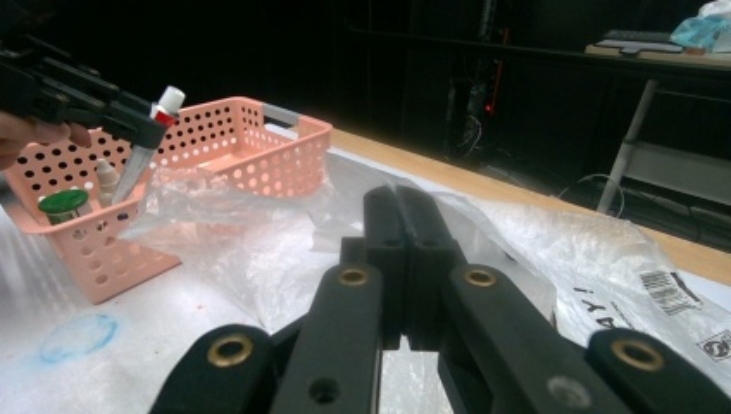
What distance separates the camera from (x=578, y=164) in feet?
5.41

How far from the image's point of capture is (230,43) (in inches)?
44.46

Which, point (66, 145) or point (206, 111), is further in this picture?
point (206, 111)

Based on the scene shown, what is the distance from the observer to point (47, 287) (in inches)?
12.59

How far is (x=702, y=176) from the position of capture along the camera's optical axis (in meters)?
1.29

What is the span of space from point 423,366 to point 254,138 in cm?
40.5

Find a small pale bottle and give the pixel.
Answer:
(106,178)

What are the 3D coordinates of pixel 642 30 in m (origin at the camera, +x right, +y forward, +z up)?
(1.122, 1.503, 0.716)

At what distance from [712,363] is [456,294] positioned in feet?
0.89

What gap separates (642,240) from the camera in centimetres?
29.4

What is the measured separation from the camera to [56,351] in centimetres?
26.5

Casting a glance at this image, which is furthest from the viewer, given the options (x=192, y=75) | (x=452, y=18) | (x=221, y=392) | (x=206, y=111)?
(x=452, y=18)

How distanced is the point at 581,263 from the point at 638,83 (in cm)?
141.3

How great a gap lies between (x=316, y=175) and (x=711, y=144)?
4.841ft

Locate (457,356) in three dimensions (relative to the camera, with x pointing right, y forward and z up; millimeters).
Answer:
(18, 73, -29)

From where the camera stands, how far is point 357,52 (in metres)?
1.47

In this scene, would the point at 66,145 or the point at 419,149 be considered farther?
the point at 419,149

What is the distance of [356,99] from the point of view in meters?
1.56
